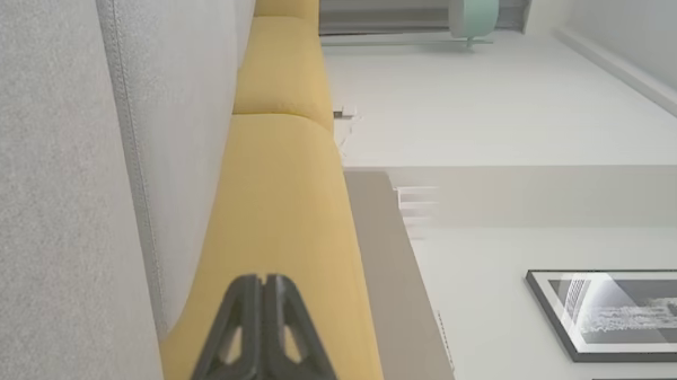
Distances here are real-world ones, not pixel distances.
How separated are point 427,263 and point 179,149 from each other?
1.503 meters

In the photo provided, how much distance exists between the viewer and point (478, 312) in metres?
1.866

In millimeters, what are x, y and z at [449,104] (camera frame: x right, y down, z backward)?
(516, -400, -2766)

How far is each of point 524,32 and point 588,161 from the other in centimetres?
200.2

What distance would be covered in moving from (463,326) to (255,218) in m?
0.916

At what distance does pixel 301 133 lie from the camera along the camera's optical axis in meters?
1.632

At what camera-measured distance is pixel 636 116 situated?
107.48 inches

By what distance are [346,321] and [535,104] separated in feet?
7.146

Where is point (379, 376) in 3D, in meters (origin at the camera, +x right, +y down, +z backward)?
(0.068, 0.309, -0.908)

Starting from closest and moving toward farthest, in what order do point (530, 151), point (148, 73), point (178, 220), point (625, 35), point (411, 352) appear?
1. point (148, 73)
2. point (178, 220)
3. point (411, 352)
4. point (530, 151)
5. point (625, 35)

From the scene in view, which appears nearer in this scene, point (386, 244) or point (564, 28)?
point (386, 244)

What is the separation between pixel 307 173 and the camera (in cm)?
140.7

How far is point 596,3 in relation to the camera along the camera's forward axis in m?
3.675

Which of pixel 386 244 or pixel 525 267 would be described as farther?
pixel 525 267

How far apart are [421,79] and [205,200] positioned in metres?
2.322

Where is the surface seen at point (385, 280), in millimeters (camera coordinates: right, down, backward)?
(128, 253, -1557)

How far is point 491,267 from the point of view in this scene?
2.095 meters

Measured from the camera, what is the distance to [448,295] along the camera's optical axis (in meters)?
1.932

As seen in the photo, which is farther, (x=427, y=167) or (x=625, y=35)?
(x=625, y=35)

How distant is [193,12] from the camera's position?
2.729 feet

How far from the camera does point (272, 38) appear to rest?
244.5 cm

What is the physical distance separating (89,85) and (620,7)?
3.667 meters

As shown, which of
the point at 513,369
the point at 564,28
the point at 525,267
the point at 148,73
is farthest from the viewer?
the point at 564,28
